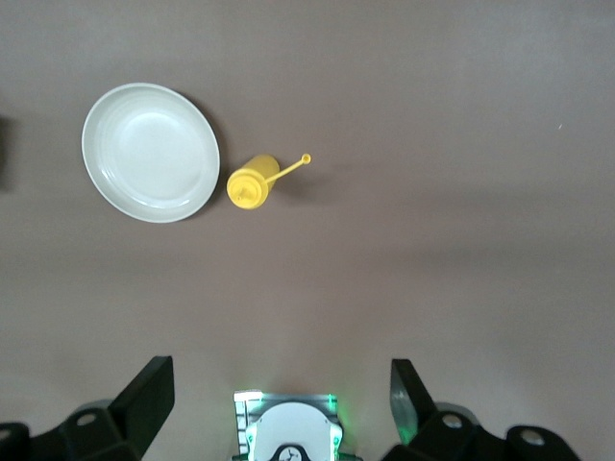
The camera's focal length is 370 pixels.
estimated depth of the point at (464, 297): 63 centimetres
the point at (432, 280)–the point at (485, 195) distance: 16 centimetres
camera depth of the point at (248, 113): 53 centimetres
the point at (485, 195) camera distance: 57 centimetres
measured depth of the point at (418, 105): 52 centimetres
